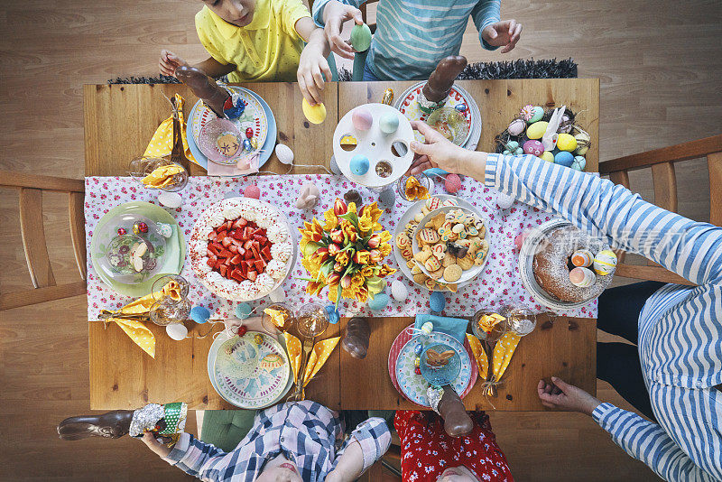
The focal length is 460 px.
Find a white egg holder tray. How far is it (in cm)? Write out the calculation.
Location: (374, 146)
Edge pixels: (334, 155), (413, 137)
Size in pixels = √((413 - 334)² + (155 - 137)²) = 81 px
Real size ≈ 22.3 cm
Depth = focal length × real size / size in pixels = 460 × 22.3 / 81 = 126.6 cm
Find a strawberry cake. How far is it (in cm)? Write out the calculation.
Location: (241, 248)
Edge pixels: (189, 247), (293, 250)
Size in pixels = √((293 - 189)² + (250 - 247)²) = 104 px
Real size ≈ 28.3 cm
Depth = focal length × real size / size in pixels = 460 × 28.3 / 104 = 125.2 cm
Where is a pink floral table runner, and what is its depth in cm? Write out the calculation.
Location: (330, 189)
Edge pixels: (88, 221), (594, 301)
Size in pixels = √((594 - 88)² + (301 - 221)²) = 512 px
Real size ≈ 157.3 cm
Depth = focal length × real size / size in pixels = 460 × 157.3 / 512 = 141.3 cm
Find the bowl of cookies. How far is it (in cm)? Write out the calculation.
Location: (450, 245)
Edge pixels: (441, 282), (460, 207)
Size in pixels = √((460 - 441)² + (282 - 207)²) = 77 px
Real size ≈ 20.9 cm
Depth = focal length × real size / size in pixels = 460 × 20.9 / 77 = 124.9 cm
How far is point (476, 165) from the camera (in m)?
1.22
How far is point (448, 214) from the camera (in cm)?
122.8
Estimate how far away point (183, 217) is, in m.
1.45
